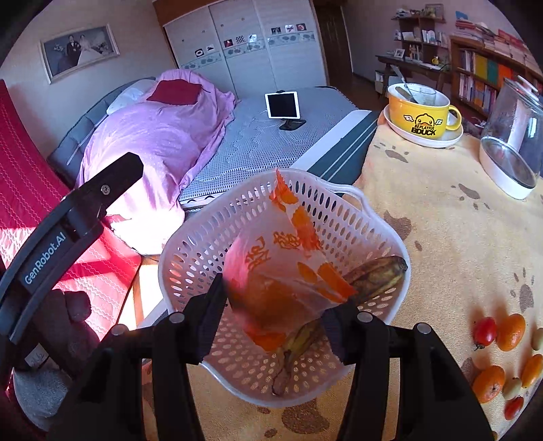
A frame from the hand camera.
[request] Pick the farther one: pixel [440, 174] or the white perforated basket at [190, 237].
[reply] pixel [440, 174]
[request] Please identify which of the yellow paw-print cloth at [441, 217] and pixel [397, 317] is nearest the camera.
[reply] pixel [397, 317]
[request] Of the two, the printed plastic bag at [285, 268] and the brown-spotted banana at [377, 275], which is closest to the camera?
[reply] printed plastic bag
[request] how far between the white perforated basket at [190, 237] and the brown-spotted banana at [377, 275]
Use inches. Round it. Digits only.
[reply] 6
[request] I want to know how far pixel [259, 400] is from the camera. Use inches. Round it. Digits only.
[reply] 3
